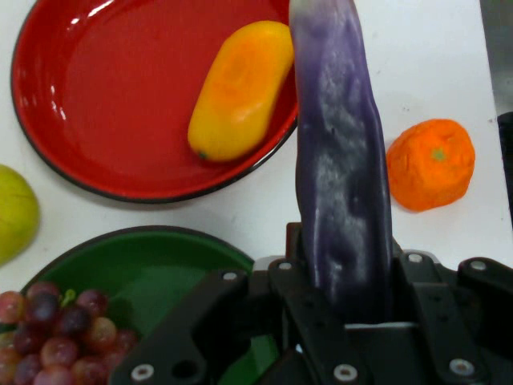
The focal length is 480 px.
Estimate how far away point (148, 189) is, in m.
0.374
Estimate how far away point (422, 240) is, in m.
0.374
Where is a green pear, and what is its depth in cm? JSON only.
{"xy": [18, 200], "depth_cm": 34.9}
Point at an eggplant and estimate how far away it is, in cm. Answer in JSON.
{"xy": [342, 192], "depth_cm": 15.7}
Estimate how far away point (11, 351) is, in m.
0.298
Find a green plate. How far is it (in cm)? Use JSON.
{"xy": [147, 268], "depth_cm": 35.0}
